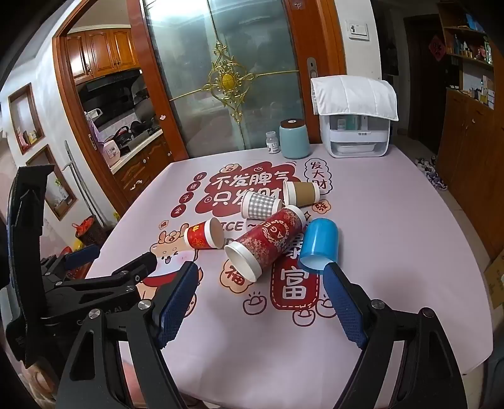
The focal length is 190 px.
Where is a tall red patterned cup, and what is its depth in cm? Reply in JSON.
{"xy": [254, 252], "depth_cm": 33.0}
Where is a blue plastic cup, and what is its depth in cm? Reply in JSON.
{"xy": [319, 249], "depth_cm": 32.7}
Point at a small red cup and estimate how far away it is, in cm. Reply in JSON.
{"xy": [207, 235], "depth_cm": 40.8}
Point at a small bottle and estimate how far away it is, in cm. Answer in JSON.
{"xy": [272, 141], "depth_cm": 73.7}
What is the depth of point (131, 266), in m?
0.128
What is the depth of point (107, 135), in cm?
152.2
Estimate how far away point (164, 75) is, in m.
0.648
